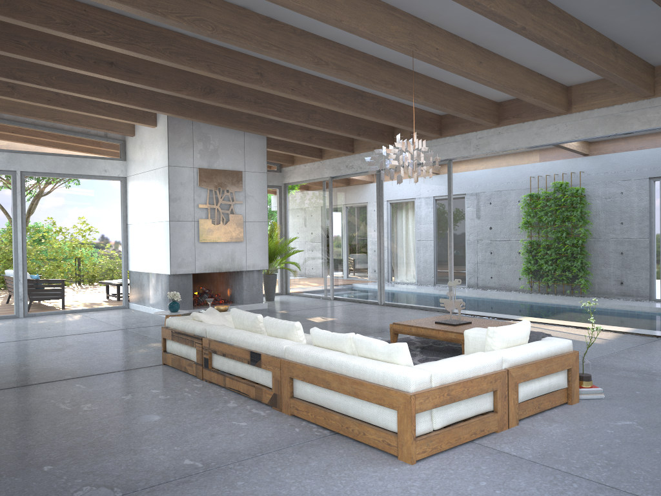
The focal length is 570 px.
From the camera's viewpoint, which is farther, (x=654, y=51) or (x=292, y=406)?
(x=654, y=51)

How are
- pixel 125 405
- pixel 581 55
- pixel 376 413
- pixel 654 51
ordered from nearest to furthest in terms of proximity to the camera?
pixel 376 413 < pixel 125 405 < pixel 581 55 < pixel 654 51

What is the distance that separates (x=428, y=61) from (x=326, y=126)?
365 cm

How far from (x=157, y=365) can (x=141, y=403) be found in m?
1.53

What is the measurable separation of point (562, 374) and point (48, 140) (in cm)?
1000

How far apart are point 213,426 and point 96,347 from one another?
3848 mm

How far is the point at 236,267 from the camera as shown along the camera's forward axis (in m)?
10.9

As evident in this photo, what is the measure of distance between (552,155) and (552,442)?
10.7m

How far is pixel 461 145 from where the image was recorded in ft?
32.2

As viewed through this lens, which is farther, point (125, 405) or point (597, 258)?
point (597, 258)

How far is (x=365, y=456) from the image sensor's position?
3543 millimetres

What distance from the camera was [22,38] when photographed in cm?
701

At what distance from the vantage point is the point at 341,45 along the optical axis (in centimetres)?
713

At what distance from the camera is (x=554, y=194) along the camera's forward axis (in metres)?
12.8

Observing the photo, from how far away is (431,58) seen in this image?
645 centimetres

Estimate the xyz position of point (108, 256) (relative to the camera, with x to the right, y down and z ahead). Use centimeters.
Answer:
(-447, 16, 1151)

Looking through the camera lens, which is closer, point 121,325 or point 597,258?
point 121,325

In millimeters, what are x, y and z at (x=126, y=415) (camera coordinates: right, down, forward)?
(-1585, 1304, 4456)

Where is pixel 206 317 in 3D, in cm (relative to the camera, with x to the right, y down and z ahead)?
(-131, 73, 604)

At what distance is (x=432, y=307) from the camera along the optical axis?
34.7 ft

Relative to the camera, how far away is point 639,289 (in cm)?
1168

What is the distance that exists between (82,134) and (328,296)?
6049 millimetres

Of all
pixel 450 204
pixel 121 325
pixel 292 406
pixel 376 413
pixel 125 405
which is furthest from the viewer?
pixel 450 204
